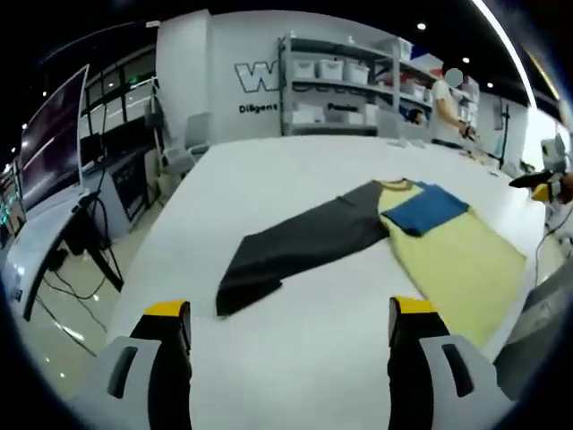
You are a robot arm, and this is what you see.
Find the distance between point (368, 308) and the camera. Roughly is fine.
18 centimeters or so.
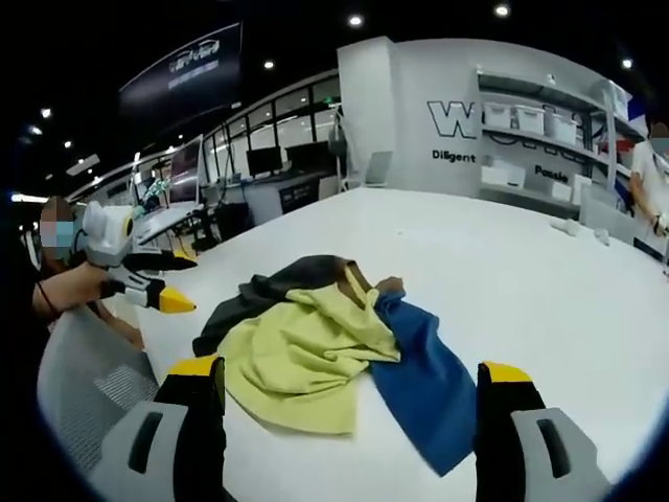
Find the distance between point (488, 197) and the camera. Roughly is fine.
191 centimeters or so.
